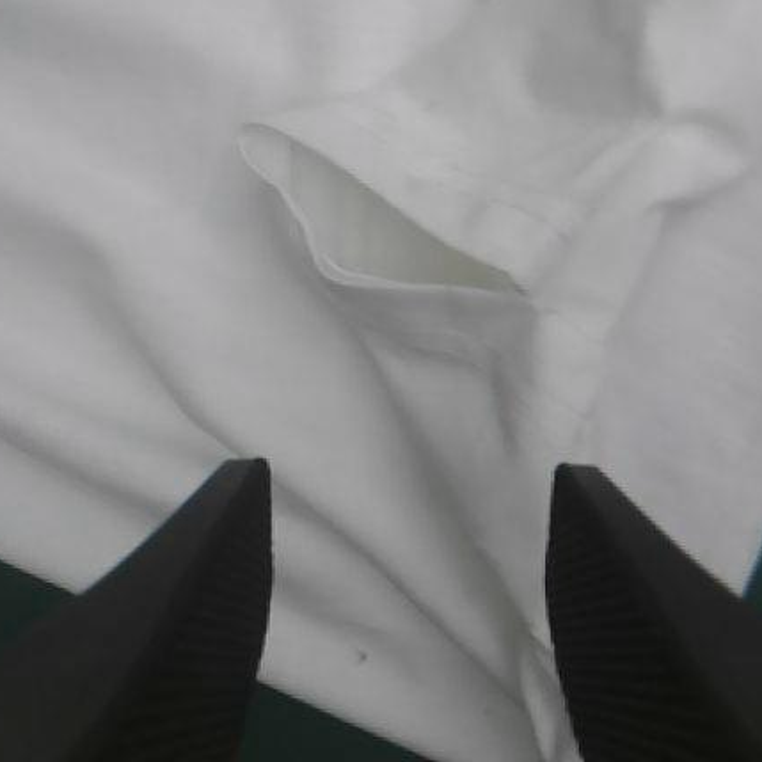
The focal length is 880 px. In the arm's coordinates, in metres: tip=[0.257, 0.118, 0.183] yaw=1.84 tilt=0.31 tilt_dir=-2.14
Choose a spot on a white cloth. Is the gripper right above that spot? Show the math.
White cloth: at (597, 162)
Spot straight below the gripper: (488, 372)
Error right in the image ≈ 0.025 m
Error up in the image ≈ 0.052 m
Image right, in the arm's axes = (cos(yaw), sin(yaw)) = (cos(1.84), sin(1.84)) = (-0.266, 0.964)
Image up, in the arm's axes = (-sin(yaw), cos(yaw)) = (-0.964, -0.266)
Move = error right × image right + error up × image up = 0.025 × (-0.266, 0.964) + 0.052 × (-0.964, -0.266) = (-0.057, 0.010) m
Target = tip + move = (0.257, 0.118) + (-0.057, 0.010) = (0.200, 0.128) m
Length of the move = √((-0.057)² + 0.010²) = 0.058 m
Lined up (within 0.02 m)? 0.058 ≥ 0.02, so no
